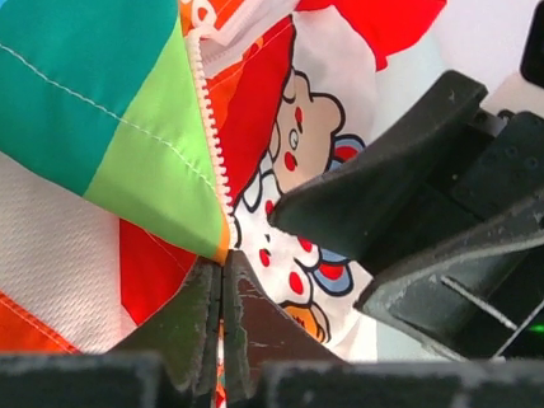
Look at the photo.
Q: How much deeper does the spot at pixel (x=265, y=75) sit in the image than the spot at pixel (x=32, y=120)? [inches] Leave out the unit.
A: 7.5
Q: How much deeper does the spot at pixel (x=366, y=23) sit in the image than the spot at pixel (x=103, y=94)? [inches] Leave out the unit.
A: 11.6
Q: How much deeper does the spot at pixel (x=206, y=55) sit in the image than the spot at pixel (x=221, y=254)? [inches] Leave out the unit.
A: 5.3
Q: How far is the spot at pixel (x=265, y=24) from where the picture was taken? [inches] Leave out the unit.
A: 12.7
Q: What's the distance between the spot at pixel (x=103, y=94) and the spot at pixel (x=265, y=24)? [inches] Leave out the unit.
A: 8.4
